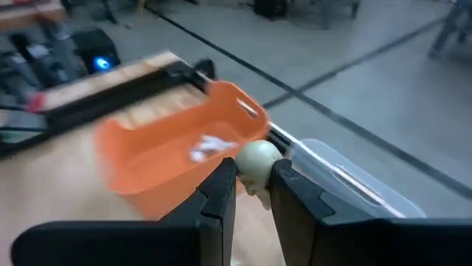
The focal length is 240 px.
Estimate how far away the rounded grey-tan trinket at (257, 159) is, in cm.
10.8
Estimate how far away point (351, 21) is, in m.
3.14
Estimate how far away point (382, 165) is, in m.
1.39
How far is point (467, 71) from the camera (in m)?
2.09
